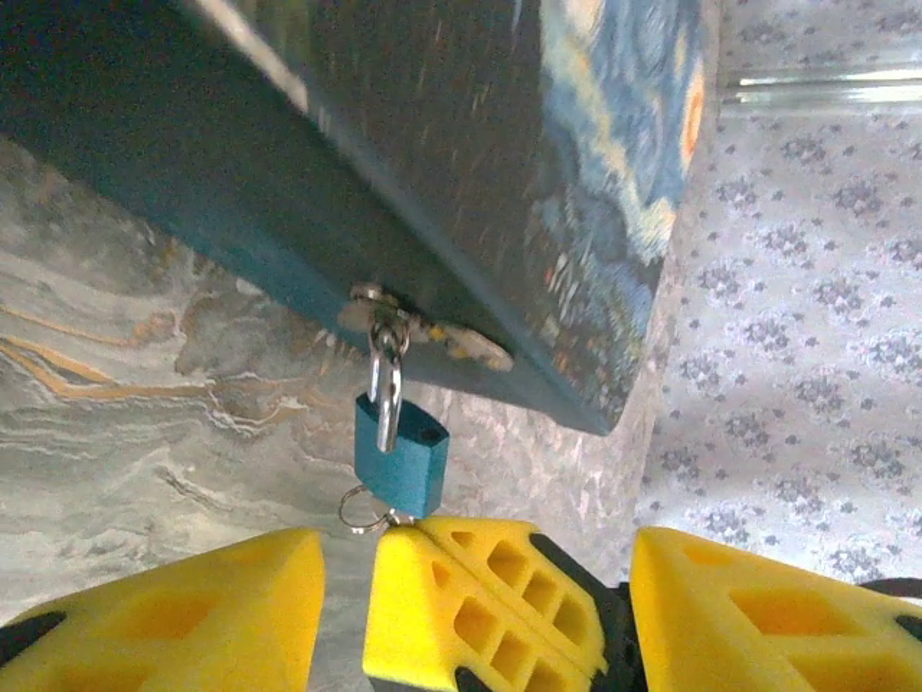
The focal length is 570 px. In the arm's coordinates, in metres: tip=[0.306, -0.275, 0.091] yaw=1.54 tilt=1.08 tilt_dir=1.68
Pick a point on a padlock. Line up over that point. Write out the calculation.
Padlock: at (401, 447)
Where the gripper would land: (178, 450)
Gap right in the image ≈ 0.025 m
Gap up in the image ≈ 0.001 m
Image right, in the arm's axes = (cos(yaw), sin(yaw)) = (cos(1.54), sin(1.54)) = (0.031, 1.000)
Image up, in the arm's axes = (-sin(yaw), cos(yaw)) = (-1.000, 0.031)
Move = gap right × image right + gap up × image up = 0.025 × (0.031, 1.000) + 0.001 × (-1.000, 0.031) = (0.000, 0.025) m
Goal = tip + move = (0.306, -0.275) + (0.000, 0.025) = (0.306, -0.250) m
Distance to move = √(0.000² + 0.025²) = 0.025 m
Already lined up (within 0.02 m)? 0.025 ≥ 0.02, so no
